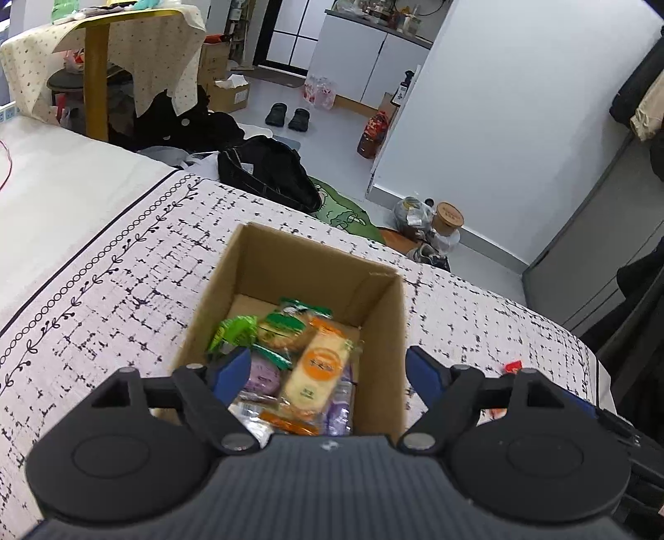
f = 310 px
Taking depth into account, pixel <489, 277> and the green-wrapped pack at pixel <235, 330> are 138.5 cm apart.
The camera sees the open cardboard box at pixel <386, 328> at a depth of 27.1 cm.
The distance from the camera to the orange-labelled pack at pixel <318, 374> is 23.7 cm.
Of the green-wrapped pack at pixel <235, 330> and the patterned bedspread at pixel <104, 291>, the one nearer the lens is the green-wrapped pack.
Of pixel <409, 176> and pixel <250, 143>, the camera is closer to pixel <250, 143>.
